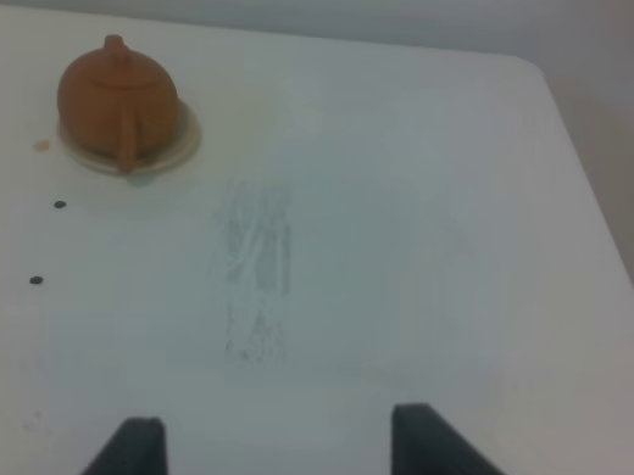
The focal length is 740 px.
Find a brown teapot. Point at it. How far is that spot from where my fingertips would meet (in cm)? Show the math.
Where the fingertips would meet: at (261, 438), depth ~ 12.0 cm
Brown teapot: at (117, 100), depth ~ 52.7 cm
Ahead = object depth - fingertip depth = 52.7 - 12.0 = 40.7 cm
Right of the fingertips ~ -9.3 cm
Down from the fingertips ~ -13.9 cm
Straight-line distance = sqrt(ahead**2 + right**2 + down**2) = sqrt(40.7**2 + (-9.3)**2 + (-13.9)**2) = 44.0 cm
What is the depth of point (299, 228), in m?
0.52
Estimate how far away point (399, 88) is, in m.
0.68
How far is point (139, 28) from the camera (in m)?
0.71
